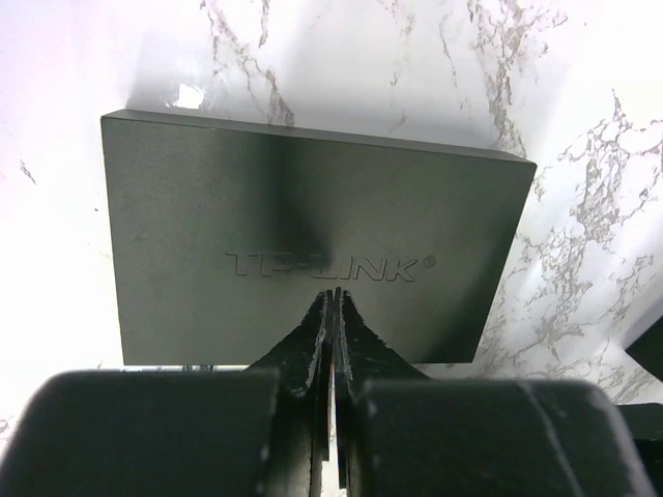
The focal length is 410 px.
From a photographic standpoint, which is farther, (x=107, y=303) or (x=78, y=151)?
(x=107, y=303)

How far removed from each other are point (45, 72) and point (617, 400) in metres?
0.36

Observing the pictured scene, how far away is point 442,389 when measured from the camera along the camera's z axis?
0.03 metres

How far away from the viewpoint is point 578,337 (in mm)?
240

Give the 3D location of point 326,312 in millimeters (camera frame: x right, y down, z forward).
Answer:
(-3, 19, 123)

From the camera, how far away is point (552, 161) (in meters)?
0.19

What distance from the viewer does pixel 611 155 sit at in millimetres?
193

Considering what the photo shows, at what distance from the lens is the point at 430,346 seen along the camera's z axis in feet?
0.62

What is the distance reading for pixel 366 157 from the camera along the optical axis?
0.15 meters

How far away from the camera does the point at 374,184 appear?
0.495ft

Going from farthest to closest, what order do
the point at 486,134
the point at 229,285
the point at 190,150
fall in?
the point at 486,134
the point at 229,285
the point at 190,150

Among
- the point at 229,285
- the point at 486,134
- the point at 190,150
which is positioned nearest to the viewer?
the point at 190,150

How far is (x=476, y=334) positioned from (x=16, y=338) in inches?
8.22

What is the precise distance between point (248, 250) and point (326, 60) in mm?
78

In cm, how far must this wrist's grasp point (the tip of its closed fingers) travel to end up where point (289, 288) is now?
2.2

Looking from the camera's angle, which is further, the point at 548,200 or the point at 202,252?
the point at 548,200

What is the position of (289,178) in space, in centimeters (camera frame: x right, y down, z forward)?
(-1.7, -2.5, 14.5)

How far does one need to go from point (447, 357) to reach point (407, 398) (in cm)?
17.2

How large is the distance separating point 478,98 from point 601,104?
0.06 meters

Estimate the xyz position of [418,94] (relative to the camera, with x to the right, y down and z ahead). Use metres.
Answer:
(0.033, -0.064, 0.166)

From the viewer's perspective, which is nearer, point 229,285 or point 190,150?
point 190,150

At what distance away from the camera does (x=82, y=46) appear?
0.457 ft

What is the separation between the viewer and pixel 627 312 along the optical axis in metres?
0.24

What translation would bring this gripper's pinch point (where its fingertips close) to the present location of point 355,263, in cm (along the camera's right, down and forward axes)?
(0.9, -1.3, 1.4)

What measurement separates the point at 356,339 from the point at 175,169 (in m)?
0.09

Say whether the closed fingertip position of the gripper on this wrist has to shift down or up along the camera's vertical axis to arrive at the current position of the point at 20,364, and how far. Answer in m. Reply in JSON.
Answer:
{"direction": "down", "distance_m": 0.034}

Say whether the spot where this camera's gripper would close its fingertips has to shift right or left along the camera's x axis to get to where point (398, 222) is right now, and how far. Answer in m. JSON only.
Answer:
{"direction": "right", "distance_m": 0.025}
